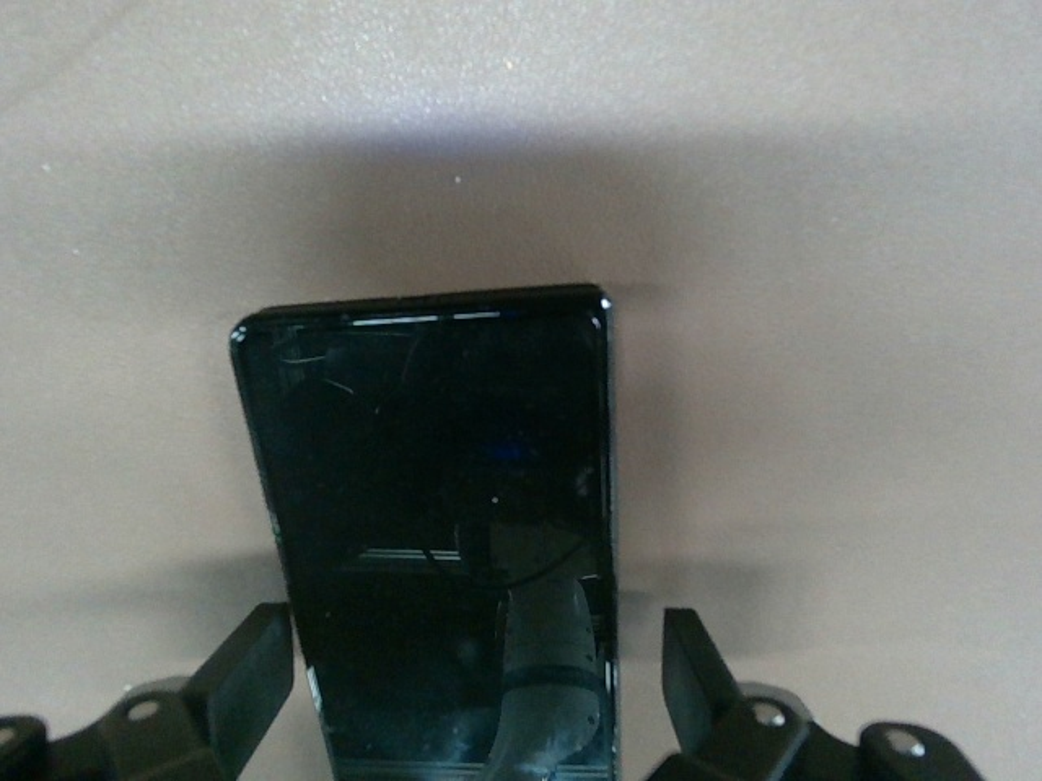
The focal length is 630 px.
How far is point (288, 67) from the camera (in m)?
0.11
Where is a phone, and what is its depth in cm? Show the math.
Pixel: (432, 430)
Edge pixels: (275, 539), (612, 531)
Size in the image = sqrt((612 - 275)**2 + (539 - 531)**2) = 337 px
Real size ~ 6.9 cm
Depth = focal length * real size / size in the image = 630 * 6.9 / 337 = 12.9 cm
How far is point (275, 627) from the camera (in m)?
0.14
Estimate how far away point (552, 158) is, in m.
0.11
